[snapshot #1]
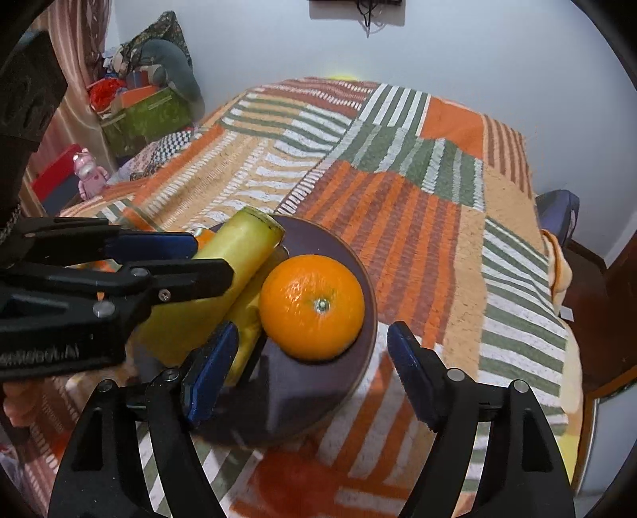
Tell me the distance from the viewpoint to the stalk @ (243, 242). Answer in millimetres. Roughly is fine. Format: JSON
{"result_mm": 141}
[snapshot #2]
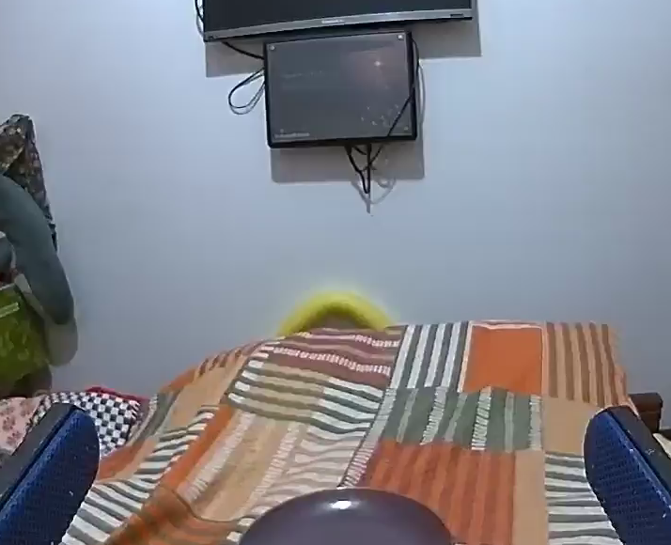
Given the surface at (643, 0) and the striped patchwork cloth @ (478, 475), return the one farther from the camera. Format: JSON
{"result": "surface at (643, 0)"}
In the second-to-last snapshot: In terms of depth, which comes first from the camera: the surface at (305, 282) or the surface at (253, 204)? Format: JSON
{"result": "surface at (305, 282)"}
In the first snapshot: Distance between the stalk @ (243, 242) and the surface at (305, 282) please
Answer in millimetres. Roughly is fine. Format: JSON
{"result_mm": 43}
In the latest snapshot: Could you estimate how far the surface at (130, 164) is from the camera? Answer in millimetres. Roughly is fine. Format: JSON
{"result_mm": 1657}
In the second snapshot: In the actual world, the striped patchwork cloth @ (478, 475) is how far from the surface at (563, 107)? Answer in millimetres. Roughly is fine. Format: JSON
{"result_mm": 1146}
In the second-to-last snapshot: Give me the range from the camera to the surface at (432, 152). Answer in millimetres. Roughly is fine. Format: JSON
{"result_mm": 288}
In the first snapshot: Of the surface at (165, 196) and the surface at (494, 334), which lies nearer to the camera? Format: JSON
{"result": "surface at (494, 334)"}
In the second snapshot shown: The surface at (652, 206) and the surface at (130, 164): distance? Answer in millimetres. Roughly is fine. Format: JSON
{"result_mm": 1521}
